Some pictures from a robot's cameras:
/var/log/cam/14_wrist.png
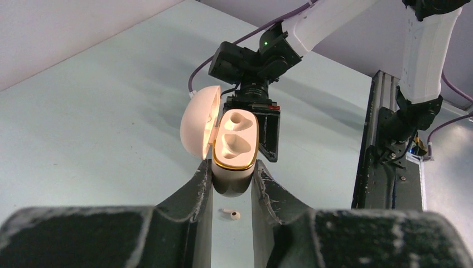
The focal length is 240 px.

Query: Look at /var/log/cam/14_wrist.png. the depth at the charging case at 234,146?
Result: 5.2 inches
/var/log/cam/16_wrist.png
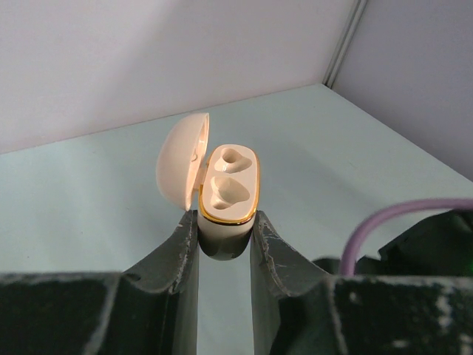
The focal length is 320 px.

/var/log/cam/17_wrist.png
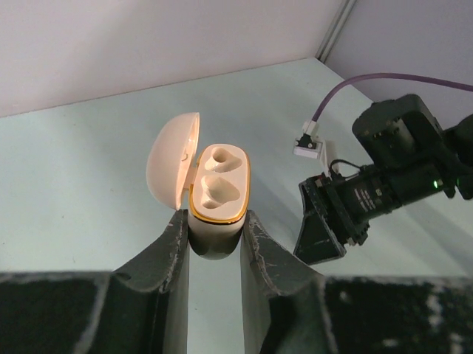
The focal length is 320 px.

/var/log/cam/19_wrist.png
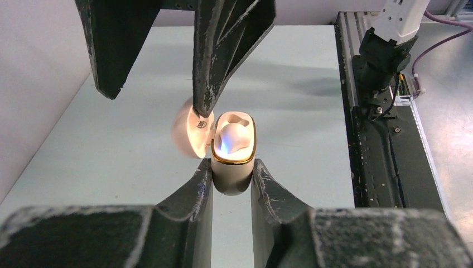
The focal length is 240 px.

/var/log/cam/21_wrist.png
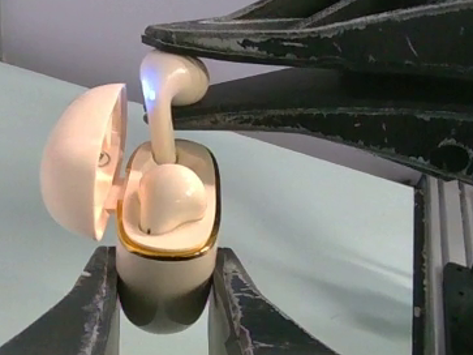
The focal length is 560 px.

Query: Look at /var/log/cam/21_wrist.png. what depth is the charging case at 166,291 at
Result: 4.6 inches
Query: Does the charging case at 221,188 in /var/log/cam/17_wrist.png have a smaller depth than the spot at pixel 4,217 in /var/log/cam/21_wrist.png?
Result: yes
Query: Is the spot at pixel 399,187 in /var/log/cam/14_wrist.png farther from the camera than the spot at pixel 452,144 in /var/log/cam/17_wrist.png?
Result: yes
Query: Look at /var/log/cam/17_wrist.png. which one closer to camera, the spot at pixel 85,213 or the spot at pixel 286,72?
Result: the spot at pixel 85,213
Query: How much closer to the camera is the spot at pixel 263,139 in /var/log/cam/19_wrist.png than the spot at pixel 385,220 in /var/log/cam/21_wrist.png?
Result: 8.5 inches
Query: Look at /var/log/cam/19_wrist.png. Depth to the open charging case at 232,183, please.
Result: 4.8 inches
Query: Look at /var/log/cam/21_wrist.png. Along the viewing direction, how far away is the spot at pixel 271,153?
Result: 31.8 inches
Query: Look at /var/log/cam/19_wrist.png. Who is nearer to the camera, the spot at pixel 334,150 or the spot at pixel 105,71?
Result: the spot at pixel 105,71
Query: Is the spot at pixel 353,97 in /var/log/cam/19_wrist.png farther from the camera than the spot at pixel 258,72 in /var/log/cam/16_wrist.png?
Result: no
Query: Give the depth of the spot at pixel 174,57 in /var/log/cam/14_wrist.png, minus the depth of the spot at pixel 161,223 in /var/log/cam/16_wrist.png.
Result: 5.6 inches
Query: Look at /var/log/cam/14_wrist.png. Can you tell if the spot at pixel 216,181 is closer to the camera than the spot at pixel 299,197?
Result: yes
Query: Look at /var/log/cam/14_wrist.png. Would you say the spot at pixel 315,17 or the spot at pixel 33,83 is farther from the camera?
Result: the spot at pixel 33,83
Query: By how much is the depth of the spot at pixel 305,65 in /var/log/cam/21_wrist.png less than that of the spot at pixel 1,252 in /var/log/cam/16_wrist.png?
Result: 10.6 inches
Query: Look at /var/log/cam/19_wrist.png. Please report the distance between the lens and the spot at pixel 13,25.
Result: 20.2 inches
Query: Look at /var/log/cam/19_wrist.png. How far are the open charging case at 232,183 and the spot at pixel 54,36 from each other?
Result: 28.3 inches
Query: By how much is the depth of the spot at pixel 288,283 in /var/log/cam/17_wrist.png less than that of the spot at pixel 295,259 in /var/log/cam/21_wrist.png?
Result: 22.3 inches
